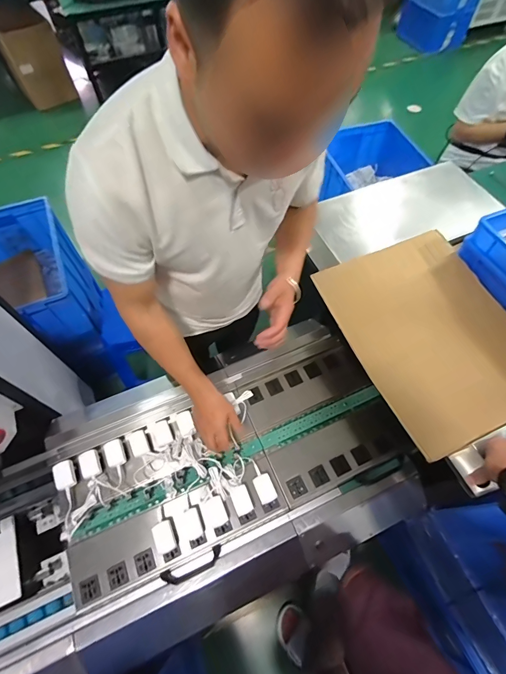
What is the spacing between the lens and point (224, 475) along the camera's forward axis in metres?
0.803

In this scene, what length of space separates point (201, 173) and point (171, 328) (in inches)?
12.64

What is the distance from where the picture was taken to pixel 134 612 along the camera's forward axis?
71.8cm

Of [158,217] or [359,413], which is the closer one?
[158,217]

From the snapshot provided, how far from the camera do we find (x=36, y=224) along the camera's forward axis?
4.644 feet

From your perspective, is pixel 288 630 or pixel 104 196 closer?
pixel 104 196

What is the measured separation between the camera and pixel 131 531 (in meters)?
0.776

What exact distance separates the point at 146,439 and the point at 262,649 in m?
0.955

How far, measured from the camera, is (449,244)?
96.3 cm

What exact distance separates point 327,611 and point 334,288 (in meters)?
1.102

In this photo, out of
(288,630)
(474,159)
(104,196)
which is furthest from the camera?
(474,159)

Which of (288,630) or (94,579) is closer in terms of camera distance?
(94,579)

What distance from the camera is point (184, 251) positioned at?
0.571m

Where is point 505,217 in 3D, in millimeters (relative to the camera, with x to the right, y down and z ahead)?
(692, -328, 949)

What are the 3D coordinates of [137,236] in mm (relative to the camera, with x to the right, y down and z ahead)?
(-164, -143, 492)

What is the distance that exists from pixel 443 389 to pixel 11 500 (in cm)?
106.9

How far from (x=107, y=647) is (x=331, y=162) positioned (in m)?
1.728

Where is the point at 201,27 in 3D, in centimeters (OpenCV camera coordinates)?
(-4.0, -23.8, 26.6)

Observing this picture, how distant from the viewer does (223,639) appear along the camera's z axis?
120.5cm

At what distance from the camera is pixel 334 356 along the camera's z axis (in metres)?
0.963

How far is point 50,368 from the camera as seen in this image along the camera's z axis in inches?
43.85

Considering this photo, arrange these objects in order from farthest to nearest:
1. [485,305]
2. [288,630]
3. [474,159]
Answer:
[474,159]
[288,630]
[485,305]

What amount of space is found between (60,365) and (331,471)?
38.40 inches
